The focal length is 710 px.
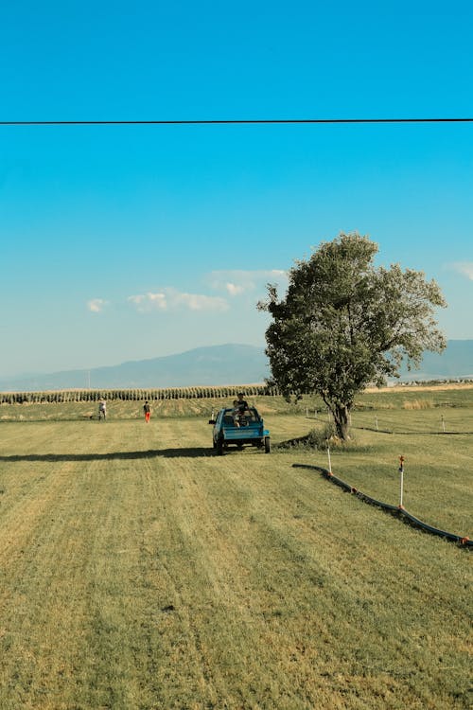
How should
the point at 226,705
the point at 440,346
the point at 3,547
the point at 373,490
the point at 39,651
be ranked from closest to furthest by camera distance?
the point at 226,705, the point at 39,651, the point at 3,547, the point at 373,490, the point at 440,346

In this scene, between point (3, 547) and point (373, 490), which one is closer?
point (3, 547)

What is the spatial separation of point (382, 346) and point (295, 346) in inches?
155

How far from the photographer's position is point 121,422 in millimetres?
63031

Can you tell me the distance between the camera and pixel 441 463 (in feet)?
83.0

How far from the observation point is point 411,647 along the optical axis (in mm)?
8453

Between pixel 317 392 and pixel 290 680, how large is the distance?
23501 millimetres

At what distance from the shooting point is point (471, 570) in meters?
11.6

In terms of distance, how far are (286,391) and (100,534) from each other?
57.2ft

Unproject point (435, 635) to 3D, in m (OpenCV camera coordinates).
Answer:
(2.48, 3.50, 8.80)

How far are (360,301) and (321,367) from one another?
11.5 feet

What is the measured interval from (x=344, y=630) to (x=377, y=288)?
912 inches

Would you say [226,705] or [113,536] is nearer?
[226,705]

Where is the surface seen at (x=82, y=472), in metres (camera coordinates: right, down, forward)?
(-5.59, 4.28, 25.64)

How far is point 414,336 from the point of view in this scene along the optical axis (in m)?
31.0

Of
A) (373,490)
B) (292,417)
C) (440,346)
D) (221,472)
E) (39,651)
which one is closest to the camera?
(39,651)

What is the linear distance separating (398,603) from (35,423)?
192 ft

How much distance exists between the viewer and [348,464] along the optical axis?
2520 cm

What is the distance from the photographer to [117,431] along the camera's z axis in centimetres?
5078

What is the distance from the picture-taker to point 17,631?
938cm

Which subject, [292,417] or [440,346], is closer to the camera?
[440,346]

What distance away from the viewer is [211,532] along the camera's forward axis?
14781 mm

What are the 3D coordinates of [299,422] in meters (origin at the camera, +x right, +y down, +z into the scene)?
(4.89, 5.26, 54.88)
